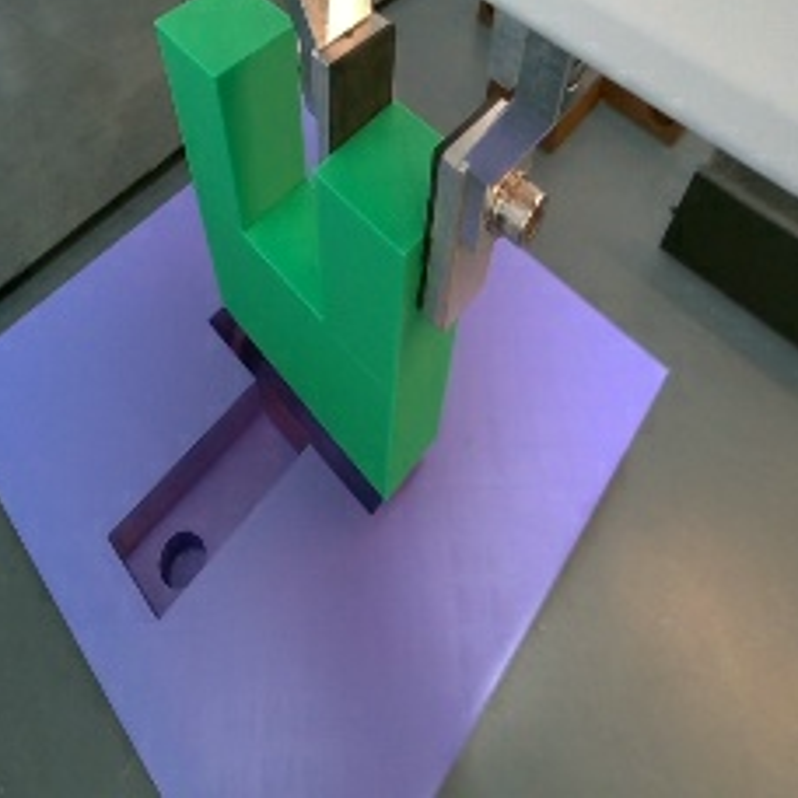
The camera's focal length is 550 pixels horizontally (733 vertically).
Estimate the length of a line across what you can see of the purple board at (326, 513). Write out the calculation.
Real size ~ 24.0 cm
Edges: (9, 334), (527, 627)
Size in the image = sqrt((527 - 9)**2 + (627 - 334)**2) = 595 px
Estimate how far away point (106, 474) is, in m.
0.220
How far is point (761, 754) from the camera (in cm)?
22.8
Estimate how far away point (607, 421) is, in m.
0.235
